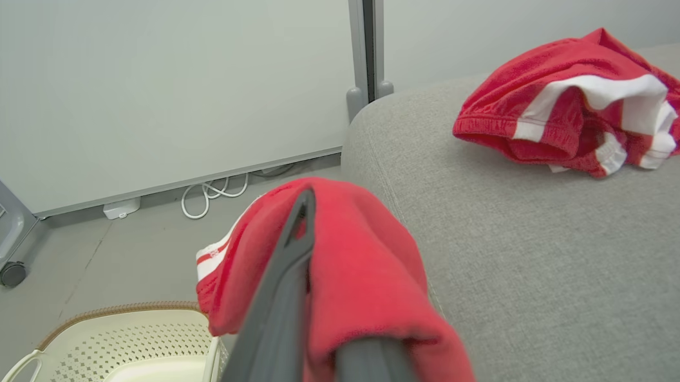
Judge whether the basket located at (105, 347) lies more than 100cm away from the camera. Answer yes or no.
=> No
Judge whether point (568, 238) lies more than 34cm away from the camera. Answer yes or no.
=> No
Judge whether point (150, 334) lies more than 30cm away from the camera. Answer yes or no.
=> Yes
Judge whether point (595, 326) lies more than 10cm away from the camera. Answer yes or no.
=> Yes
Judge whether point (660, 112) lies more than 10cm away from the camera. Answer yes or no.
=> Yes
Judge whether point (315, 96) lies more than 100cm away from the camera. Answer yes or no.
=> No
